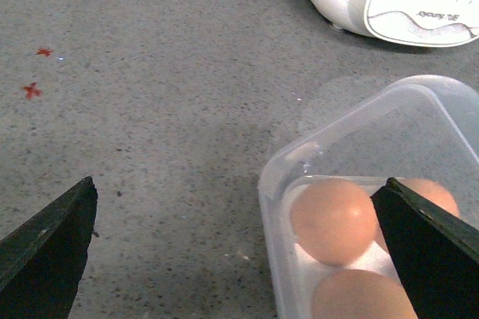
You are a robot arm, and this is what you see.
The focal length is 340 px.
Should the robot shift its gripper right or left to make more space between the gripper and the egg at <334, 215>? left
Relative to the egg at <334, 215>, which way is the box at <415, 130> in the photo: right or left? right
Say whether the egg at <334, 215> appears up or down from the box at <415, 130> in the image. down
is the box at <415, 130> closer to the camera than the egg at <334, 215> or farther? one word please farther
